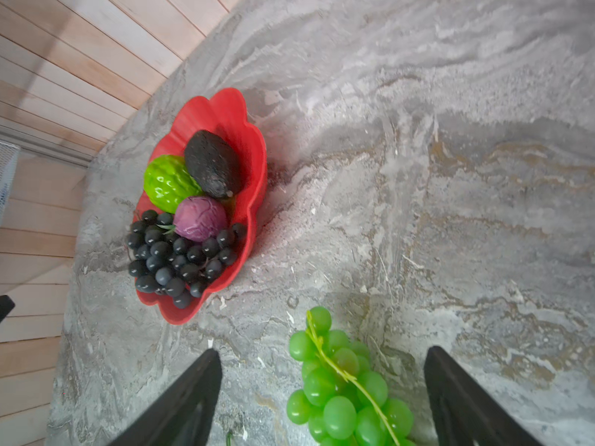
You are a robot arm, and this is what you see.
When listing objects in order starting from the image's right edge, does the purple-pink ball come after or before the gripper?

After.

In which direction, right or left, would the purple-pink ball travel across the frame if it were brought toward the middle?

Right.

